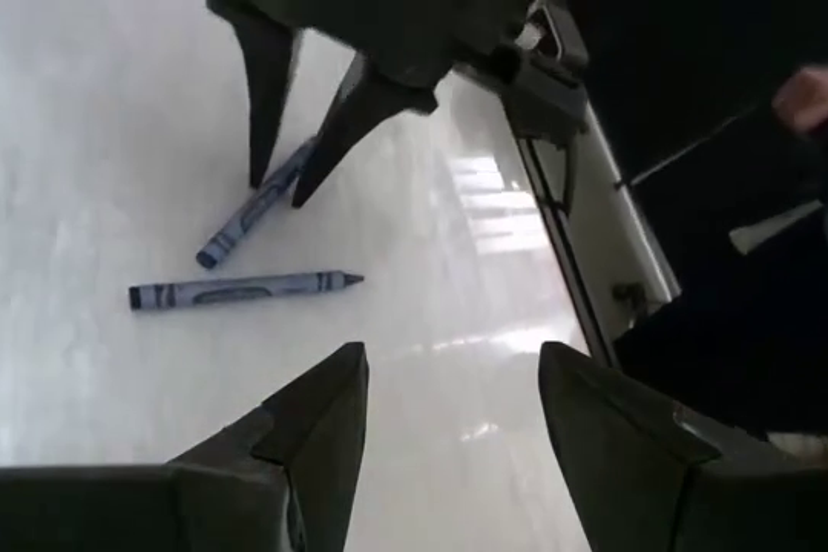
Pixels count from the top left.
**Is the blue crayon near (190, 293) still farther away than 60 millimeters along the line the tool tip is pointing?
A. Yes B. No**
A

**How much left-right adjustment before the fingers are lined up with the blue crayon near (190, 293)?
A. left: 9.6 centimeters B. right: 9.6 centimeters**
A

